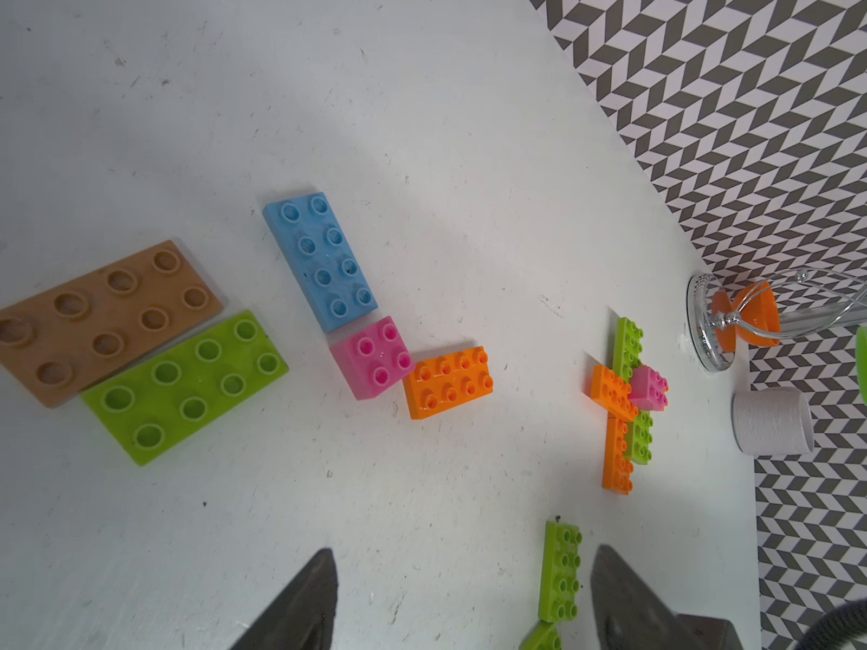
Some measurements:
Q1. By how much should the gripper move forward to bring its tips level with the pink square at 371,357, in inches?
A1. 4.4in in the pointing direction.

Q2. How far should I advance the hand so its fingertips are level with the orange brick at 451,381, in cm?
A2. Approximately 14.0cm.

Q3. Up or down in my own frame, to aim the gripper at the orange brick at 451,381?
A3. Move the gripper down.

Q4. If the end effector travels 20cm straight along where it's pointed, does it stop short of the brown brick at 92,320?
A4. Nope

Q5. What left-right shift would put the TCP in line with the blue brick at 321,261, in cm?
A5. Estimate: 6.5cm left.

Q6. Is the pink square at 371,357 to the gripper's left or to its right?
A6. Hmm, left.

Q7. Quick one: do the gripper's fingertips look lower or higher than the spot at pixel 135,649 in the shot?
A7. The gripper's fingertips are higher in the shot.

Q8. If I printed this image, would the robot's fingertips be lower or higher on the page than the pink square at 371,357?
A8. In the image, the robot's fingertips appear lower than the pink square at 371,357.

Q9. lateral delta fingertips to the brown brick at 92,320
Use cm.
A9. I'd say 13.3cm left.

